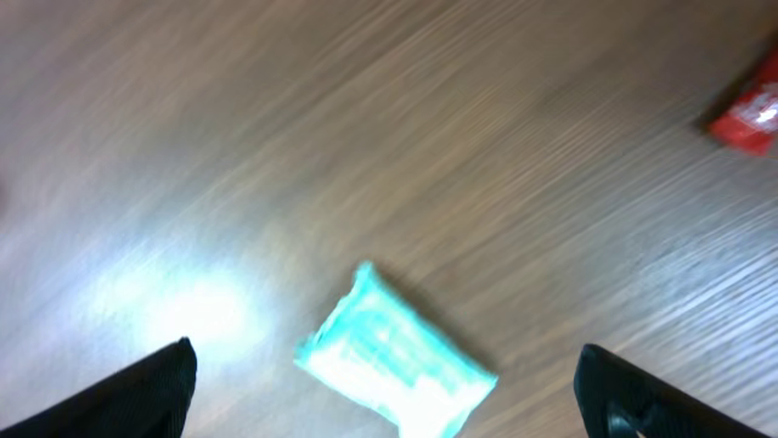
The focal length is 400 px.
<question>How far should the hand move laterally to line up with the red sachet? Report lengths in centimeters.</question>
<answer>right 21.9</answer>
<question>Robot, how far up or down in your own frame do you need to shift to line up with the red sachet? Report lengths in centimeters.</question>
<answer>up 2.2</answer>
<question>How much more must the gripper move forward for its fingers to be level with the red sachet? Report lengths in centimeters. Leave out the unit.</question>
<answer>17.1</answer>
